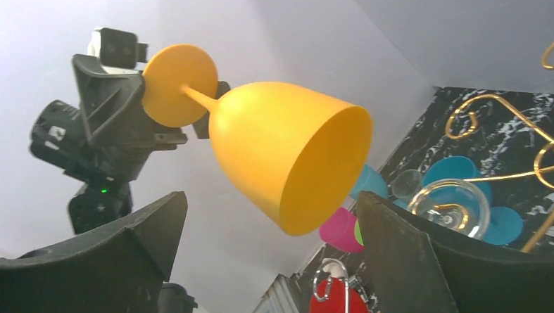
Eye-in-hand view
camera to the spot at (1, 17) distance pls
Use a full sentence.
=> The photo places the spot at (1, 17) at a depth of 606 millimetres.
Hey, which is nearer the camera, the spot at (215, 17) or the spot at (386, 60)? Use a full sentence.
=> Of the spot at (215, 17) and the spot at (386, 60), the one in front from the camera's view is the spot at (215, 17).
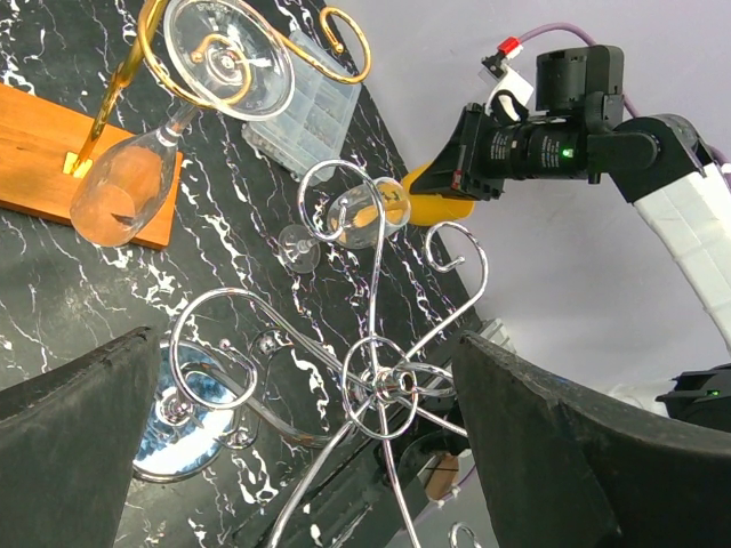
camera to the spot at (195, 492) distance pls
Use a full sentence.
=> The photo places the spot at (195, 492) at a depth of 497 millimetres.
Hey, which is nearer the camera, the spot at (98, 104) or the spot at (540, 223)? Use a full sentence.
=> Of the spot at (98, 104) and the spot at (540, 223), the one in front from the camera's view is the spot at (98, 104).
